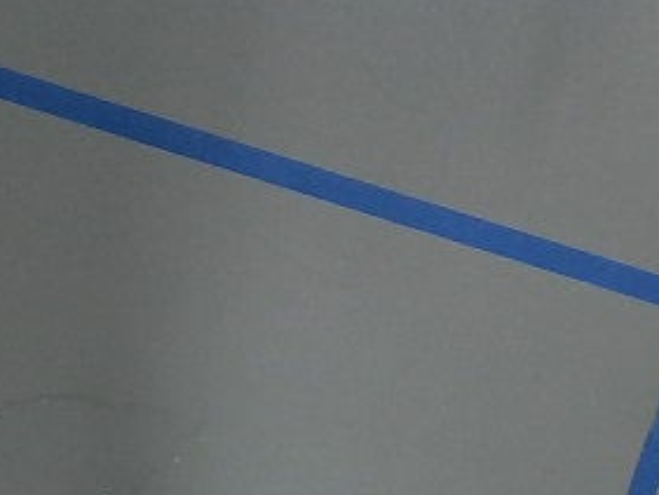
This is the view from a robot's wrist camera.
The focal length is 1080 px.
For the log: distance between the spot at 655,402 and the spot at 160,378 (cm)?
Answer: 17.3 centimeters
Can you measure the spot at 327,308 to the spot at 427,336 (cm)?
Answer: 3.6 centimeters
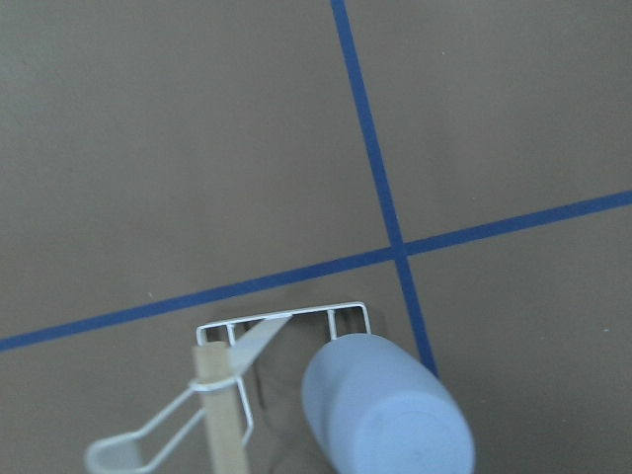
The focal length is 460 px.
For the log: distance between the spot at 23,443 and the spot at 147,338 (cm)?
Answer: 14.6 centimeters
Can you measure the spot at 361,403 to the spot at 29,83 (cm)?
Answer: 37.6 centimeters
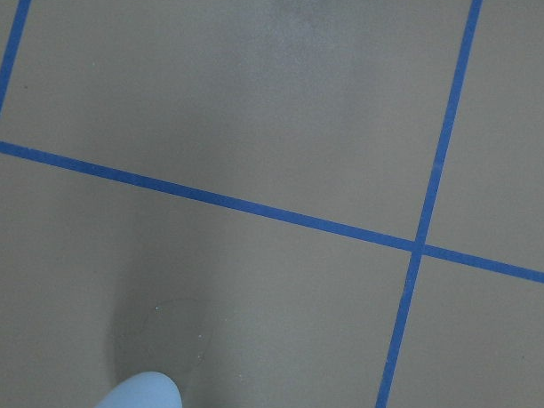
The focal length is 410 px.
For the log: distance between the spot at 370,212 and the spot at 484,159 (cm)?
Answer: 12.3 centimeters
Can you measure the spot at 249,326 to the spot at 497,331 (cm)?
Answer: 23.9 centimeters
